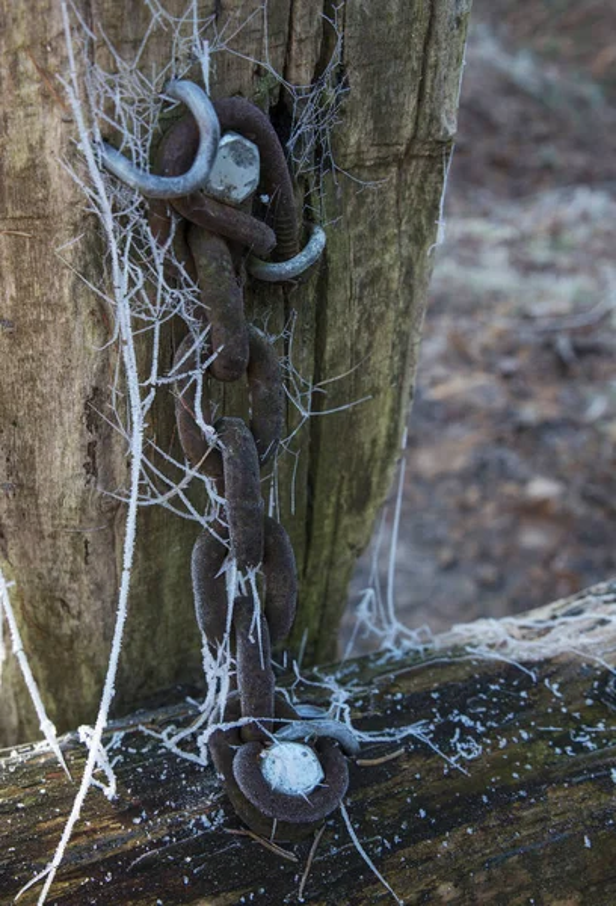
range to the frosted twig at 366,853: 457 mm
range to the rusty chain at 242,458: 444 mm
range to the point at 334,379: 525 mm
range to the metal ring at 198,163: 416 mm
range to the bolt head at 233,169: 429 mm
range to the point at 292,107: 454 mm
